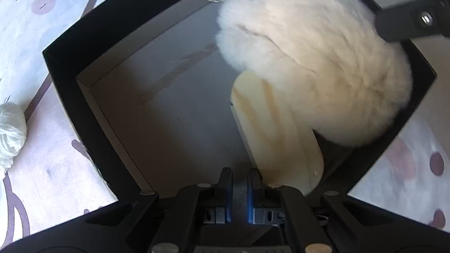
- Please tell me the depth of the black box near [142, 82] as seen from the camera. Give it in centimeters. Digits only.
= 19.4
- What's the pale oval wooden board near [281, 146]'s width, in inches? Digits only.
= 1.4
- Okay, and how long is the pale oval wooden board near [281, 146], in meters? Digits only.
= 0.087
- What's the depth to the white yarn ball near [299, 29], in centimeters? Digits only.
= 14.1
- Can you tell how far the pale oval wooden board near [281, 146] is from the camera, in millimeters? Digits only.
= 153
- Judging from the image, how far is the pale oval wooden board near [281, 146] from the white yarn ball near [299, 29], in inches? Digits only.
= 2.7
